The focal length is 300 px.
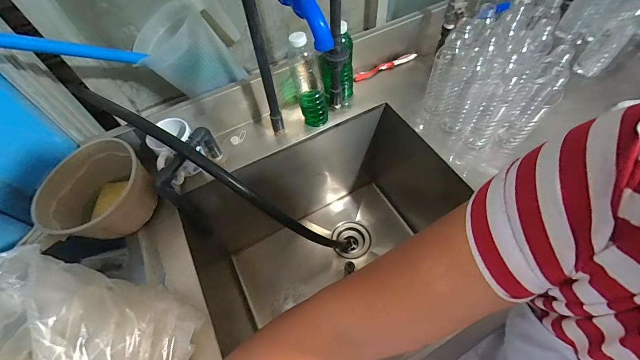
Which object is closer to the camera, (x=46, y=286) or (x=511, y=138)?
(x=46, y=286)

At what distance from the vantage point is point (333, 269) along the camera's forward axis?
85.2 cm

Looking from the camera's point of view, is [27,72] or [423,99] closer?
[27,72]

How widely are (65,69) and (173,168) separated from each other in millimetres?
307

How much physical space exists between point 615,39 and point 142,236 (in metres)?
1.052

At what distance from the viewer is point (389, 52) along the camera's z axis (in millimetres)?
761

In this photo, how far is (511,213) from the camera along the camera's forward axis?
19.7 cm

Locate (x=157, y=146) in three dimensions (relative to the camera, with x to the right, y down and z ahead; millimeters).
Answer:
(-303, -63, 554)

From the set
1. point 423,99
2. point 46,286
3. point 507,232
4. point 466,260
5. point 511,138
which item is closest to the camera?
point 507,232

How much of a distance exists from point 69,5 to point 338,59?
0.481 metres

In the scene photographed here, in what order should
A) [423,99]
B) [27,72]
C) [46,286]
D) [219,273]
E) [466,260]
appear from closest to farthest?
[466,260], [46,286], [27,72], [423,99], [219,273]

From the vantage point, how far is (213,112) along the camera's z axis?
0.633 metres

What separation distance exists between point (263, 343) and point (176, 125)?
0.461m

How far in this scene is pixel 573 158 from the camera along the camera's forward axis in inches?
7.34

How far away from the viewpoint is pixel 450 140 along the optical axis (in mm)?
650

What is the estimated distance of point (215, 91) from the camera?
0.616 metres

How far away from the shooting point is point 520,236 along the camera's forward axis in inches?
7.59

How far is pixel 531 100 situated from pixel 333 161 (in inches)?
17.53

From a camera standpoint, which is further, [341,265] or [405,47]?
[341,265]

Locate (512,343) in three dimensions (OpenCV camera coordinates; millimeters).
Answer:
(184, 157, 284)

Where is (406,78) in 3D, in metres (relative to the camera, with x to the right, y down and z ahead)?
(0.222, -0.261, 0.760)

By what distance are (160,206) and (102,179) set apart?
13.0 centimetres

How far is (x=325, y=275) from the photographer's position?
0.843 metres
